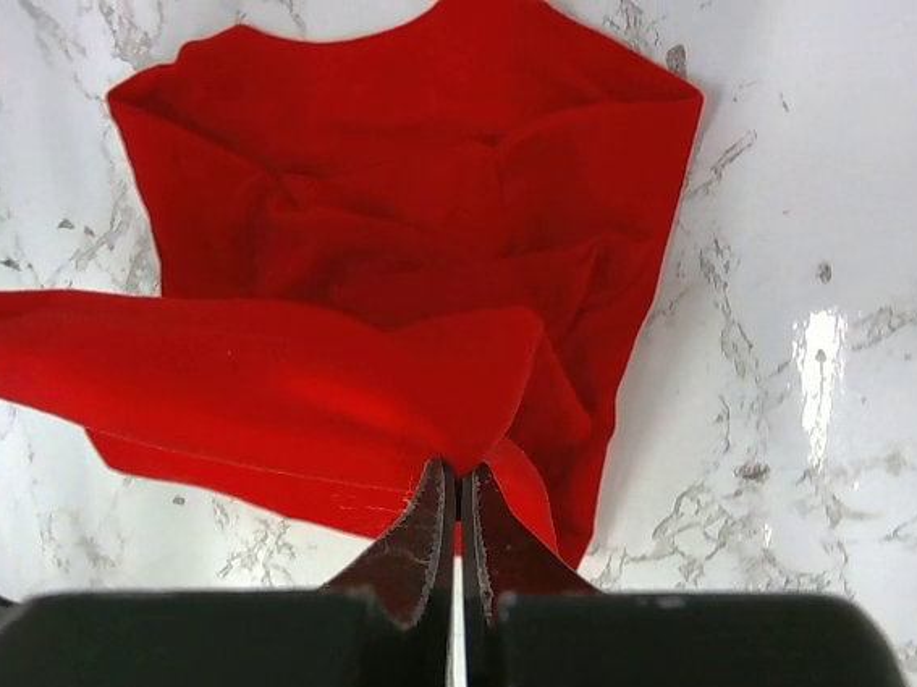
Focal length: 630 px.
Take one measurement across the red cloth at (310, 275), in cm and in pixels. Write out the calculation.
Real span ≈ 24.7 cm
Opposite edges: (251, 499), (373, 36)
Apparent span = √((373 − 251)² + (499 − 36)²) = 479 px
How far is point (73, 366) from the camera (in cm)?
21.7
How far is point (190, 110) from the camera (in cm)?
31.4
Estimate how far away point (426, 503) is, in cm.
11.4
